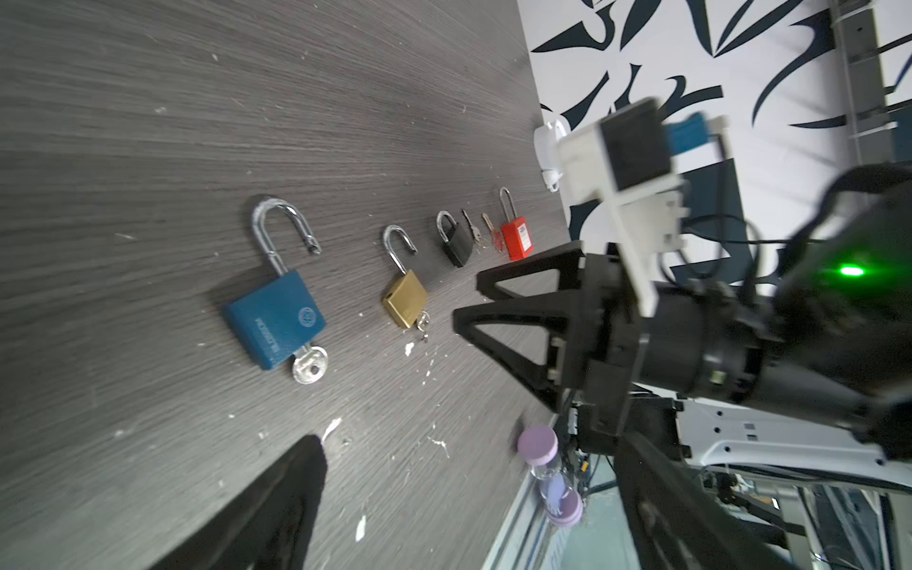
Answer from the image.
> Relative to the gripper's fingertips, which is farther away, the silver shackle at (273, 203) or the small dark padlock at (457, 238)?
the small dark padlock
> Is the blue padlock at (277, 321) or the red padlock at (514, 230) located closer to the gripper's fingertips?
the blue padlock
